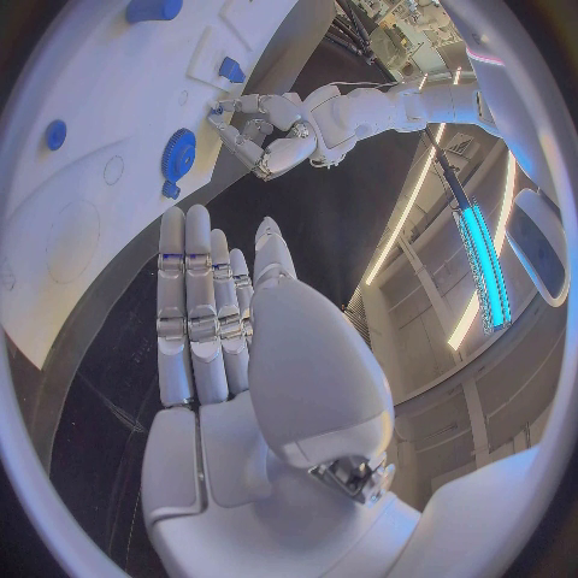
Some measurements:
### Compute the depth of pixel (405, 270) in camera coordinates. Use a full sentence.
From where the picture was taken, pixel (405, 270) is about 2.36 m away.

### What is the direct line distance between pixel (405, 270) and pixel (393, 284)? Use a full sentence.
The direct distance between pixel (405, 270) and pixel (393, 284) works out to 0.30 m.

### Estimate the camera's range to pixel (413, 371). Use a full sentence.
The camera is separated from pixel (413, 371) by 1.66 m.

### Distance of pixel (370, 199) from the lens? Use a full sentence.
In this image, the depth of pixel (370, 199) is roughly 0.89 m.

### Depth to pixel (393, 284), please. Use a full sentence.
From where the picture was taken, pixel (393, 284) is about 2.54 m away.

### Give the 3D distance separating pixel (370, 199) and pixel (189, 195). Use a full sentence.
The estimated distance from pixel (189, 195) to pixel (370, 199) is 1.01 m.

### Let me know the depth of pixel (182, 205). Use a full sentence.
From the viewpoint of this photo, pixel (182, 205) is 0.26 m away.

